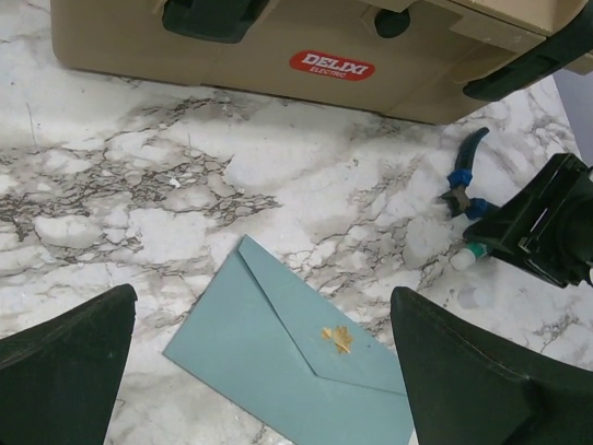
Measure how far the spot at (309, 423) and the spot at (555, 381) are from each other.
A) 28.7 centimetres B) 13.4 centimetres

A) 28.7 centimetres

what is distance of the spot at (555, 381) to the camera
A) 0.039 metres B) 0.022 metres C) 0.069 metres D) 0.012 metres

C) 0.069 metres

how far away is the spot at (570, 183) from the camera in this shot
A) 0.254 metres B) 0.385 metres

B) 0.385 metres

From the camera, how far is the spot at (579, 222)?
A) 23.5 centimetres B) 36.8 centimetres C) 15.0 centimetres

B) 36.8 centimetres

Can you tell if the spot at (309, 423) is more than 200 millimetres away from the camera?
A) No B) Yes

B) Yes

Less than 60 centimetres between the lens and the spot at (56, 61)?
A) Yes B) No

A) Yes

